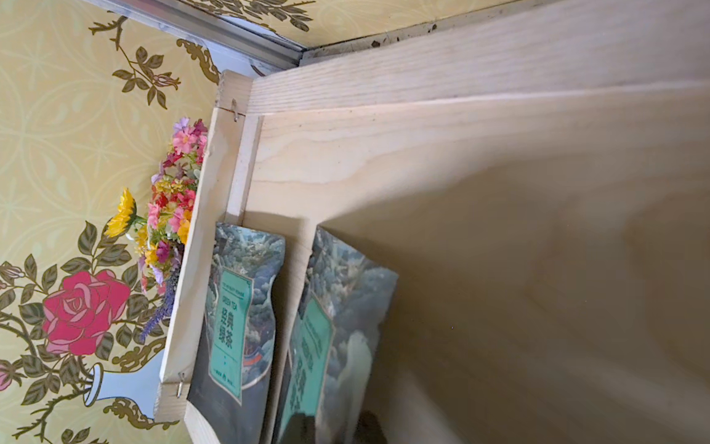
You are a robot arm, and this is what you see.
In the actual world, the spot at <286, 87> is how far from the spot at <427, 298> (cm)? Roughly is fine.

12 cm.

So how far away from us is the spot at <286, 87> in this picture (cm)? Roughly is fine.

19 cm.

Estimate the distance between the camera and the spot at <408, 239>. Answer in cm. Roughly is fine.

12 cm.

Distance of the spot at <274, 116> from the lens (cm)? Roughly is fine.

20 cm.

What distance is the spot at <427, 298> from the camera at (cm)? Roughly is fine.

11 cm.

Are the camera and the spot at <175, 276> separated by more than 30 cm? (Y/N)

Y.

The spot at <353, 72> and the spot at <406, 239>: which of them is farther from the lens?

The spot at <353, 72>.

